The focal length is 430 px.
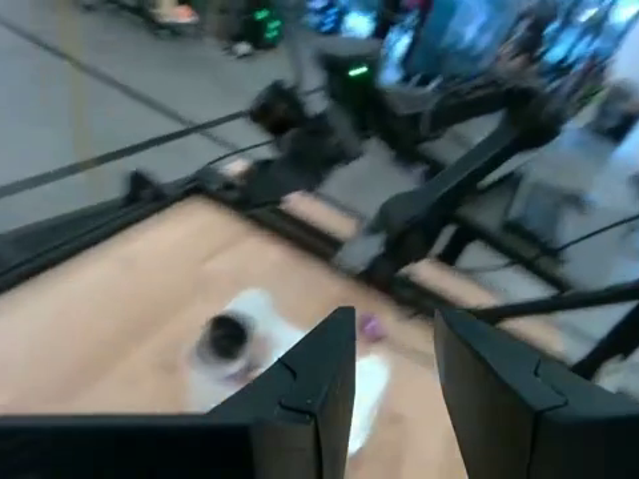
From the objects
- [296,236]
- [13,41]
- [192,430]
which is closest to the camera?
[192,430]

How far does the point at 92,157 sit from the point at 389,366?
85.19 inches

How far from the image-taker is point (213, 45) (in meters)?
4.35

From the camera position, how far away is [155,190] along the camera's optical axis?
71.5 cm

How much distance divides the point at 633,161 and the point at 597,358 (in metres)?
4.61

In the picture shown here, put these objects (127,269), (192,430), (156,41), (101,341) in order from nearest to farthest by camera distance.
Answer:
(192,430) → (101,341) → (127,269) → (156,41)

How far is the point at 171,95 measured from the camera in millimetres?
3147

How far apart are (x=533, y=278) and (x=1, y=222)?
1886 mm

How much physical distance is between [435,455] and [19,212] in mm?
1907

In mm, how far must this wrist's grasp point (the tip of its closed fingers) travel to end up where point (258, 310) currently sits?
424

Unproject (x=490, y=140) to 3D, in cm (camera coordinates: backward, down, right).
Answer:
(-64.4, -15.2, 26.3)

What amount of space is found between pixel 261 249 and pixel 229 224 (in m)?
0.07

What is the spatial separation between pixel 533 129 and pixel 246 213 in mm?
481

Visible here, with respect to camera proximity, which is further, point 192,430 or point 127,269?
point 127,269

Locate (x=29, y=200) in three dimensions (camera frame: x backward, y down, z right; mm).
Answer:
(-1887, -164, -1205)

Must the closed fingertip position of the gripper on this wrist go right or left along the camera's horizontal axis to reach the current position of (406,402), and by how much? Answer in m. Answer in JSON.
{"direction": "right", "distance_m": 0.098}

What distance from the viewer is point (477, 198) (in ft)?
3.34

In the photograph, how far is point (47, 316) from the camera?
501 millimetres

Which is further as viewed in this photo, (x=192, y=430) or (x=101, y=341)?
(x=101, y=341)

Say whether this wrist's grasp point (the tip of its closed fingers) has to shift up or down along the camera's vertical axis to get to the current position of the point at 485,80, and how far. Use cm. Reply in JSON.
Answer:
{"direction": "up", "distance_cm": 23.4}

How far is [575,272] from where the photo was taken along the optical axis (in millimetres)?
861

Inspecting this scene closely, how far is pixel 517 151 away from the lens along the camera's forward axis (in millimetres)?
636

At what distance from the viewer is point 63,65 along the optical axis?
9.797ft

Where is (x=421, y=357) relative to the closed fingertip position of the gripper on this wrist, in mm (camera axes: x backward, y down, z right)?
(-528, 157, 135)

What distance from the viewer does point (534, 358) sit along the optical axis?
71 millimetres

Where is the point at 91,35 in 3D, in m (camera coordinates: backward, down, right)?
(-3.538, -1.614, -1.793)

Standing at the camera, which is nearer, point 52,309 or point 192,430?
point 192,430
